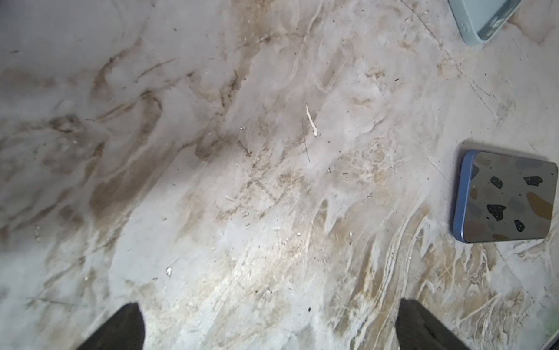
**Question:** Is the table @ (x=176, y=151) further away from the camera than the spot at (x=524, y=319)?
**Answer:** No.

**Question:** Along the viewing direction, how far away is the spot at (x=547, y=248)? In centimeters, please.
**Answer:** 32.1 centimeters.

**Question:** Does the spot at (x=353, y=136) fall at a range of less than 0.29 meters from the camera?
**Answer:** Yes.

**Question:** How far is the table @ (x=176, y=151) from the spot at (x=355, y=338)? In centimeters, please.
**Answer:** 17.3 centimeters.

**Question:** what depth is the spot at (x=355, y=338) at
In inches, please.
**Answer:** 8.5 inches.

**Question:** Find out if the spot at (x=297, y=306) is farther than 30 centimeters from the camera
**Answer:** No.

